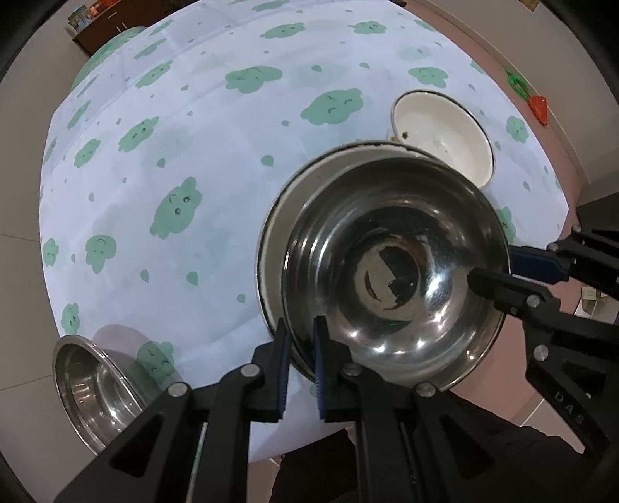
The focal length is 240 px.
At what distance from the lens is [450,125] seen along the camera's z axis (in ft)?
0.579

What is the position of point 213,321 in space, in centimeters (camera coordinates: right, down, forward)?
(-7.8, 5.0, 19.3)

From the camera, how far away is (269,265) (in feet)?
0.400

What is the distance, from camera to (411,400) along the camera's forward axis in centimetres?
6.3

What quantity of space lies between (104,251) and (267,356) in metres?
0.247

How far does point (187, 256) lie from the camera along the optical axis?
198 mm

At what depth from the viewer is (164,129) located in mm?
206

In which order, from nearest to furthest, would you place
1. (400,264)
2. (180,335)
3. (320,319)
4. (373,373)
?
1. (373,373)
2. (320,319)
3. (400,264)
4. (180,335)

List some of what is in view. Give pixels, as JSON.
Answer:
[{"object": "spare steel bowl", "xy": [93, 383]}]

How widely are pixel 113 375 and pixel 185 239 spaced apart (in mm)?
140

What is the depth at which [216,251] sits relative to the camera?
0.647 ft

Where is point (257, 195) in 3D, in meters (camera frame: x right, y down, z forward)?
(-0.039, -0.060, 0.199)

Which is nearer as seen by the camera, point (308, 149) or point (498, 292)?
point (498, 292)

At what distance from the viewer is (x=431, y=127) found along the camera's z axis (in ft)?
0.643

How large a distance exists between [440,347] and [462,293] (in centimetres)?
3.7

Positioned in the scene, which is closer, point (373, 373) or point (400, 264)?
point (373, 373)

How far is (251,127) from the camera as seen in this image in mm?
203

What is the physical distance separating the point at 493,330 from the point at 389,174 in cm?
11.0
